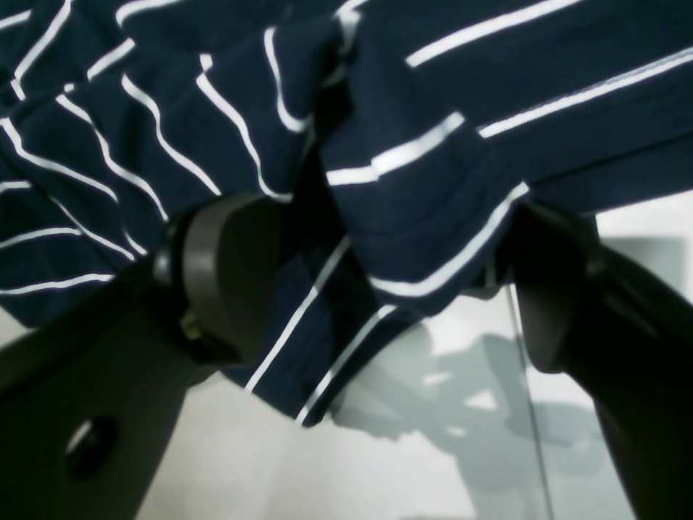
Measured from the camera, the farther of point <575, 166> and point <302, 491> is point <302, 491>.
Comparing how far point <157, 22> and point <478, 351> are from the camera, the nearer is point <478, 351>.
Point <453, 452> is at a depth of 5.9 in.
